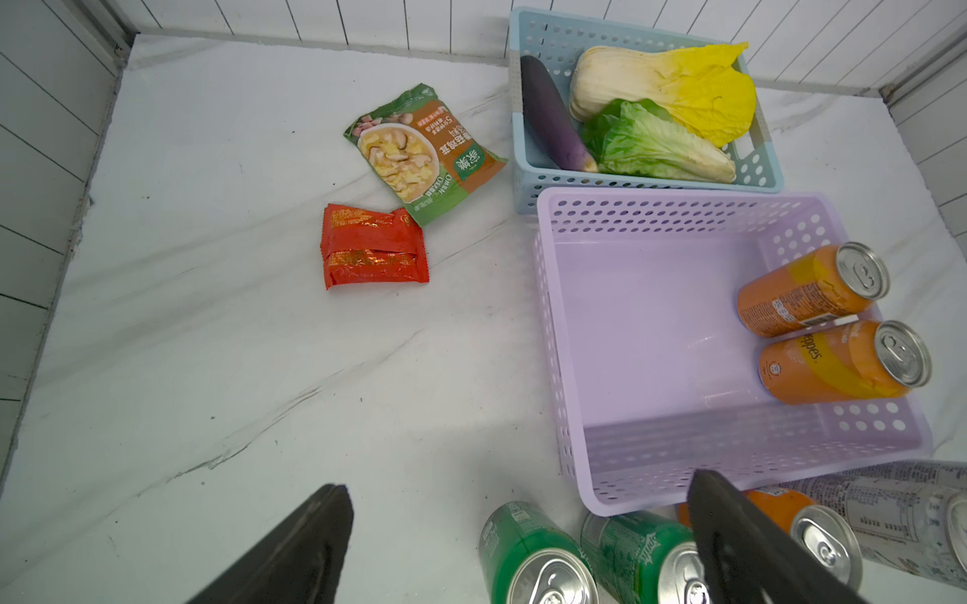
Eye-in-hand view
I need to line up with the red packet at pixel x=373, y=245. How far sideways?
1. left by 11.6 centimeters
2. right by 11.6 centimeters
1
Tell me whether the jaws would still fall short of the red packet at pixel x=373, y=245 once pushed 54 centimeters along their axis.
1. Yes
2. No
2
